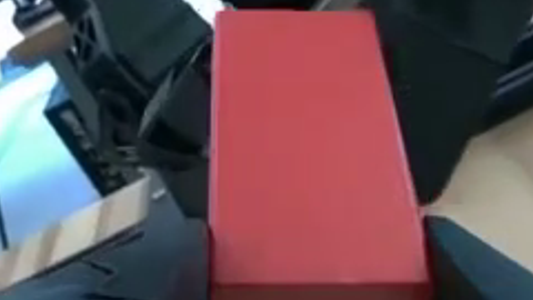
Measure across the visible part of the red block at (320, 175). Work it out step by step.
Actual size ~ 2.8 cm
Edge pixels: (212, 175), (407, 175)
Apparent size = 407 - 212 = 195 px
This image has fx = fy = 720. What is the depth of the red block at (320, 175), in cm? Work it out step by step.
Distance = focal length * actual size / apparent size = 720 * 2.8 / 195 = 10.3 cm
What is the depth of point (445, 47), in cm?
14.1
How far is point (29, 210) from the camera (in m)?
3.104
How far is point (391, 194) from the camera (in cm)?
9.9
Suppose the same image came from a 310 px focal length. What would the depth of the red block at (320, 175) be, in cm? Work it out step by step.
Distance = focal length * actual size / apparent size = 310 * 2.8 / 195 = 4.5 cm
